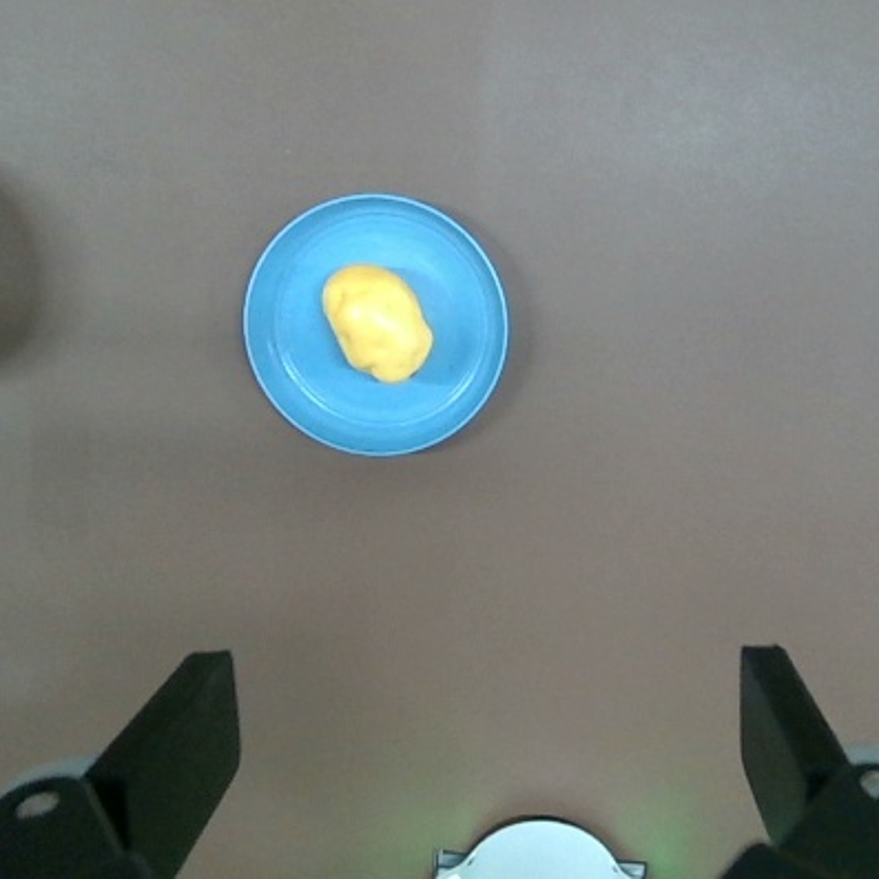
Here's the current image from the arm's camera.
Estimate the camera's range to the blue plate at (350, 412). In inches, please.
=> About 26.2 inches from the camera.
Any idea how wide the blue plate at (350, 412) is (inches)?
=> I'd estimate 7.9 inches.
